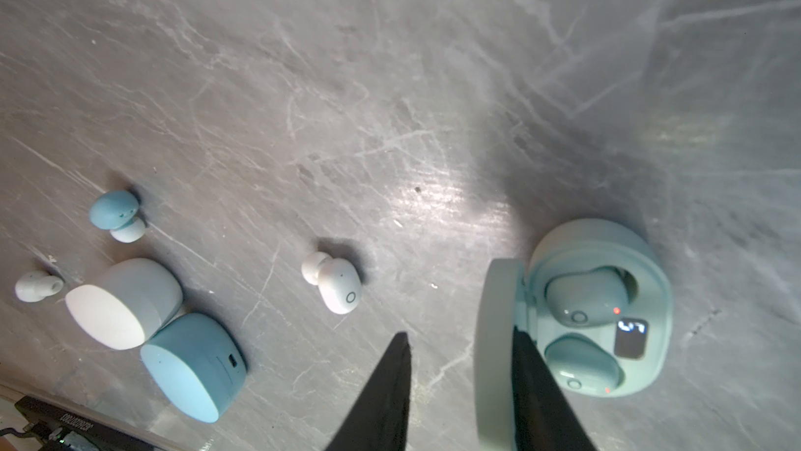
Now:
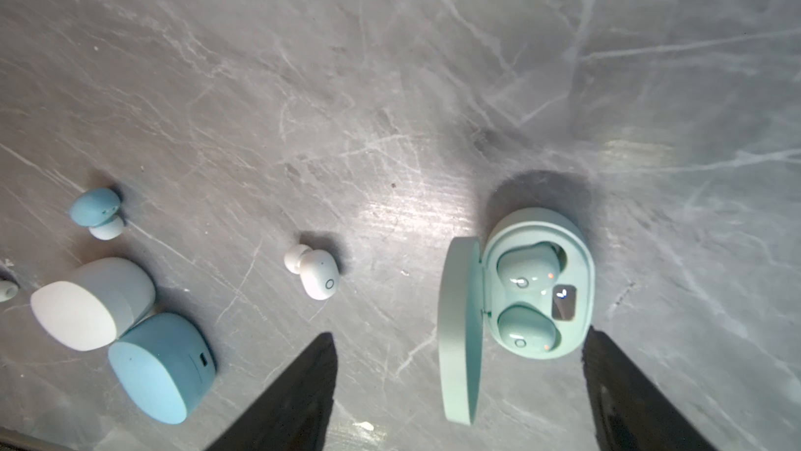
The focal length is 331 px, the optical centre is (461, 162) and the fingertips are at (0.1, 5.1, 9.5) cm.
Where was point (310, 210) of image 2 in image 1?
[326, 215]
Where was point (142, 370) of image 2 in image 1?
[171, 372]
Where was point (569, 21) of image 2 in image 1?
out of view
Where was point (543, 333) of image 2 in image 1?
[603, 373]
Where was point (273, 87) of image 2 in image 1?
[277, 78]
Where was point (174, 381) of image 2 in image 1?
[203, 384]
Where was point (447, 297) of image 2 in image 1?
[490, 334]
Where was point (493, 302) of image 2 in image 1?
[539, 330]
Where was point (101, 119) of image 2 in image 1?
[109, 118]
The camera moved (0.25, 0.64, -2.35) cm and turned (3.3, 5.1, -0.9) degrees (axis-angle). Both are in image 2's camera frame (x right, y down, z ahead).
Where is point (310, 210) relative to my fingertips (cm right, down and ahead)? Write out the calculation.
In image 1: (326, 215)
Lens distortion: small
Without the rotation = (326, 215) rotated by (-3.3, -5.1, 0.9) degrees = (287, 235)
Parallax in y = 235 − 210 = 25 px
Pixels from centre = 235 − 162 = 73 px
Depth = (focal length × move down − pixels from centre × move ahead) ÷ parallax = (331 × 0.64 − 73 × (-2.35)) ÷ 25 = (211.84 − (-171.55)) ÷ 25 = 383.39 ÷ 25 = 15.3 cm
Right of the camera = (x − centre x) × depth ÷ focal length = (310 − 461) × 15.3 ÷ 331 = -7.0 cm
Down from the camera = (y − centre y) × depth ÷ focal length = (210 − 162) × 15.3 ÷ 331 = 2.2 cm
From the fingertips = (right, down, depth) − fingertips = (-7.0, 2.2, 15.3) − (0.1, 5.1, 9.5) = (-7.1, -2.9, 5.8) cm
Would closing now pinch that exact spot? no
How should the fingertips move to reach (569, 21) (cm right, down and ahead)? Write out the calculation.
In image 1: out of view, so can't triangulate
Depth by eye ≈ 10.6 cm
Right of the camera ≈ 3.5 cm
Down from the camera ≈ -4.2 cm
From the fingertips = (right, down, depth) − fingertips = (3.5, -4.2, 10.6) − (0.1, 5.1, 9.5) = (3.4, -9.3, 1.1) cm
Would closing now pinch that exact spot? no
